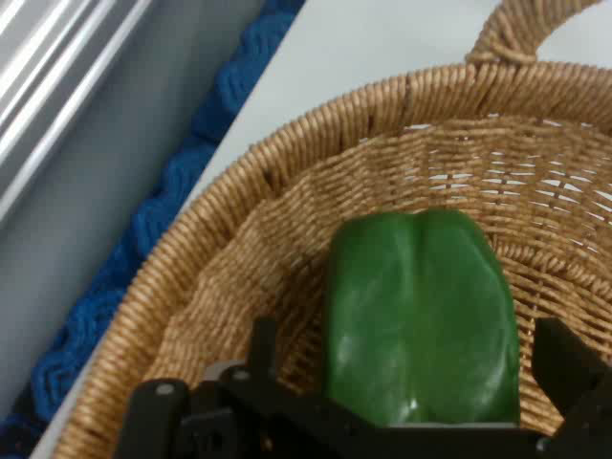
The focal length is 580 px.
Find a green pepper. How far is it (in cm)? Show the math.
Position in the image: (421, 316)
Edges: (326, 318), (515, 317)
Span in pixels = sqrt((515 - 326)^2 + (318 - 317)^2) = 189 px
Real span: about 5.7 cm
Distance from the camera = focal length * real span / span in pixels = 580 * 5.7 / 189 = 17.5 cm
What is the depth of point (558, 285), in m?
0.240
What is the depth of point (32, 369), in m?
0.506
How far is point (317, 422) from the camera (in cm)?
11.1
